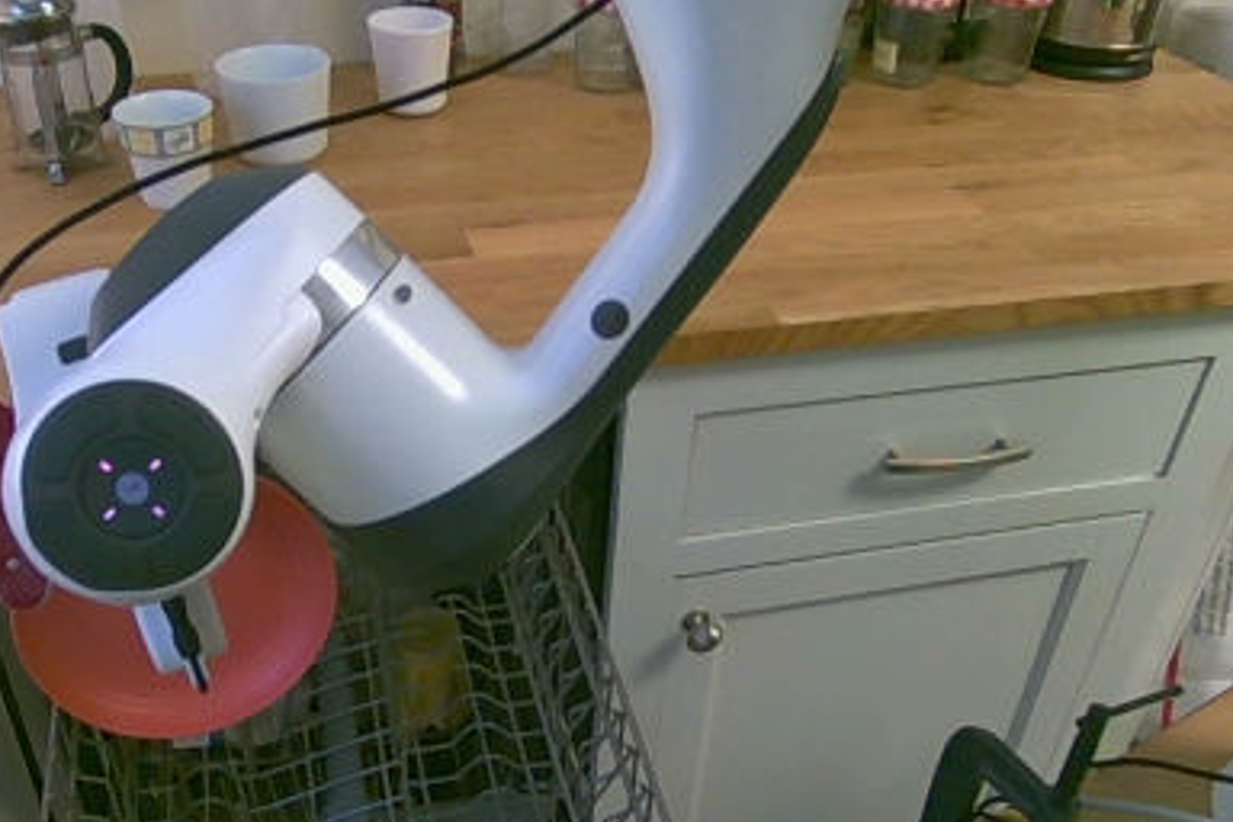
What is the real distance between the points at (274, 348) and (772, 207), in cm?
17.8
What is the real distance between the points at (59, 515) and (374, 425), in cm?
11.5
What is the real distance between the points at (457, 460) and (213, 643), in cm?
18.7
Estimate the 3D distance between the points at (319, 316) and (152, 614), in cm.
19.8
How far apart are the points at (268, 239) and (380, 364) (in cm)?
5.8
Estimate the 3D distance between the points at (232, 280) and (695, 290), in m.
0.16
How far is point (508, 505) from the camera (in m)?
0.47
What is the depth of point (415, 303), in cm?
46.3
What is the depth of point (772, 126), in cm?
41.5
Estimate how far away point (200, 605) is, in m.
0.58
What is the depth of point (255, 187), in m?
0.45
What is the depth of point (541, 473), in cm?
46.6
